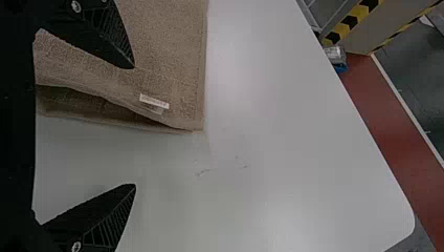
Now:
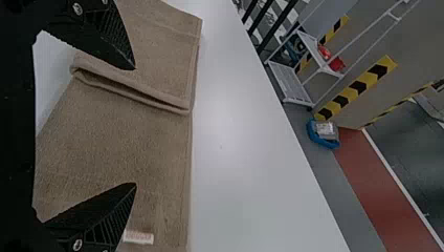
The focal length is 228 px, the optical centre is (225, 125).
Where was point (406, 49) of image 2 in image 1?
out of view
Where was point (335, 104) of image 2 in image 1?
[344, 26]
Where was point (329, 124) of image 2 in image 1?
[336, 48]
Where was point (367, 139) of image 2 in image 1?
[375, 64]
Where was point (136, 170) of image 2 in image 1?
[165, 7]
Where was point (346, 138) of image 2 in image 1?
[354, 63]
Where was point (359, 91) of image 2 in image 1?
[370, 8]
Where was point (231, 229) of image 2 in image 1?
[248, 61]
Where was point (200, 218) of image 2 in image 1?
[222, 50]
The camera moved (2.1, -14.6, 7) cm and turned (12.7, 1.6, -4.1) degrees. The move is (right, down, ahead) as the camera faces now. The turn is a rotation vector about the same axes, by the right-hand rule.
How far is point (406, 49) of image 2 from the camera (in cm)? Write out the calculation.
Same point in image 1: out of view, so can't triangulate
Estimated depth ≈ 171.4 cm
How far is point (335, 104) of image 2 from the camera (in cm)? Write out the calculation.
Same point in image 1: (344, 26)
Lens distortion: small
With the camera's turn undone = (344, 26) rotated by (-12.7, -1.6, 4.1) degrees = (333, 90)
Parallax in y = 90 - 104 = -14 px
Pixels from centre = 90 - 125 = -35 px
Depth = (focal length × move down - pixels from centre × move ahead) / parallax = (228 × (-14.6) - (-35) × 7) / (-14) = (-3328.8 - (-245)) / (-14) = -3083.8 / (-14) = 220.3 cm
